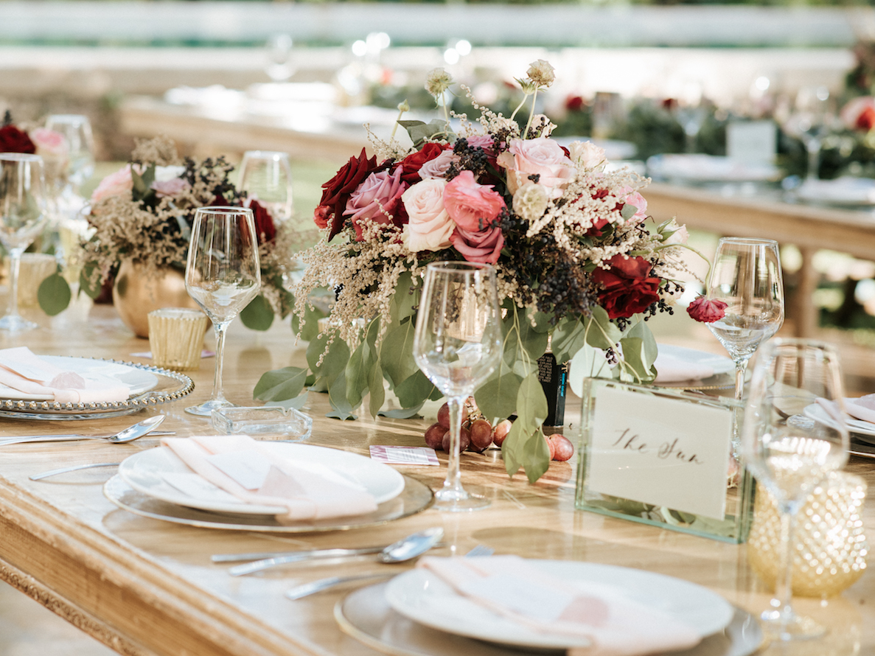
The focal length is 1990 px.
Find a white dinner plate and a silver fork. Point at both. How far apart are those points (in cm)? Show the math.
White dinner plate: pixel (498, 629), depth ≈ 150.8 cm
Silver fork: pixel (339, 581), depth ≈ 165.5 cm
Gap in the image plane ≈ 12.1 cm
Depth gap = 165.5 - 150.8 = 14.7 cm
Total distance = √(gap in the image plane² + depth gap²) = √(12.1² + 14.7²) = 19.0 cm
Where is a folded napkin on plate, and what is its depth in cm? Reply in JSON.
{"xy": [565, 607], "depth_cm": 154.0}
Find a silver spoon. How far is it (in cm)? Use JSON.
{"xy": [383, 556], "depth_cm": 171.7}
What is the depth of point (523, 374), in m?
2.03
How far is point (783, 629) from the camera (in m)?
1.61
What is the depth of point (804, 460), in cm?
158.5
